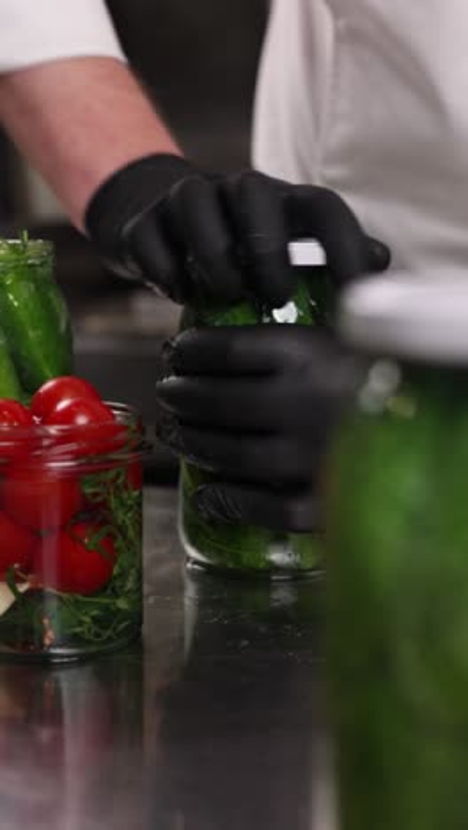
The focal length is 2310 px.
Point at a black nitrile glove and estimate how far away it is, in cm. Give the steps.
Position in the image: (220, 229)
Edge pixels: (85, 219), (387, 250)
Size in the image = sqrt((387 - 85)^2 + (250 - 219)^2) = 304 px
True size: about 14.0 cm
Distance = focal length * true size / size in the image = 2310 * 14.0 / 304 = 106.4 cm
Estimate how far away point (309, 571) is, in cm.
110.8
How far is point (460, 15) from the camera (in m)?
1.330
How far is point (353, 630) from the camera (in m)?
0.646
